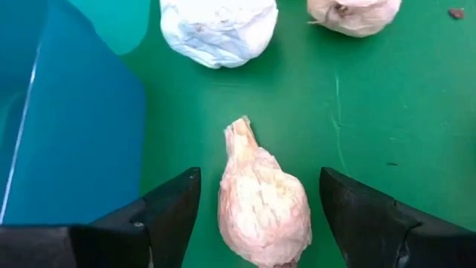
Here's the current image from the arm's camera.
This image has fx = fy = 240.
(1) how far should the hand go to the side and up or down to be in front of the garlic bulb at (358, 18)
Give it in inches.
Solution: right 1.6 / up 2.7
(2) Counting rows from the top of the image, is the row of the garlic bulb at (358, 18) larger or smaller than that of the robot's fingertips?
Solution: Smaller.
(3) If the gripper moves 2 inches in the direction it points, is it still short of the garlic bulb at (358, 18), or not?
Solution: No.
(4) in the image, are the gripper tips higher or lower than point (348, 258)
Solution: Higher.
